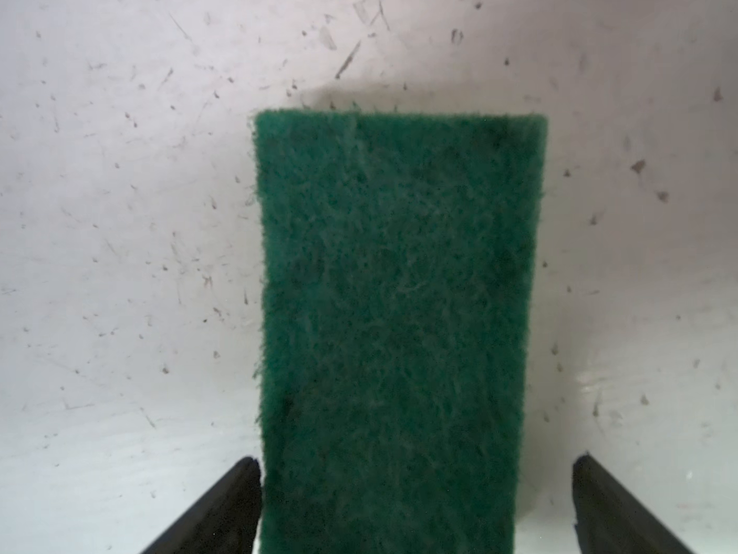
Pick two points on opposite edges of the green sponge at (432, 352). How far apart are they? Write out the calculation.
True size ≈ 6.6 cm
Edges: (262, 349), (525, 354)
Apparent size = √((525 − 262)² + (354 − 349)²) = 263 px
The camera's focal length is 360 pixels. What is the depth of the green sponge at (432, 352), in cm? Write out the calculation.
Distance = focal length × true size ÷ apparent size = 360 × 6.6 ÷ 263 = 9.0 cm
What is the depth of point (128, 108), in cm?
11.1
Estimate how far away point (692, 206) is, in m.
0.096
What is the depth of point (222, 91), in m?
0.107
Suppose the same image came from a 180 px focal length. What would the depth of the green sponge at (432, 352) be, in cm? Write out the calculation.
Distance = focal length × true size ÷ apparent size = 180 × 6.6 ÷ 263 = 4.5 cm
